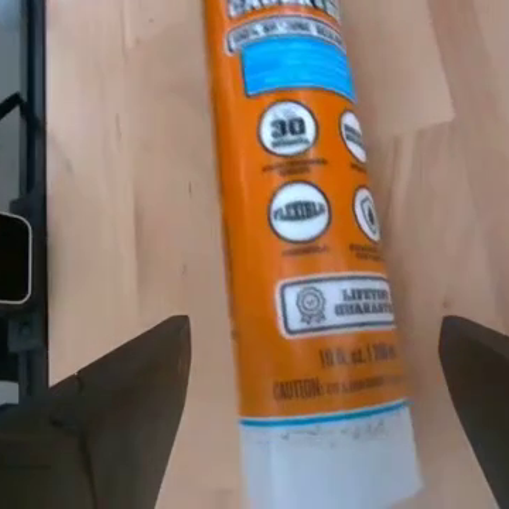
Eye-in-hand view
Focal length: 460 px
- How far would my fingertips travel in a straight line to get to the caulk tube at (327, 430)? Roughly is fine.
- ~1 inch.
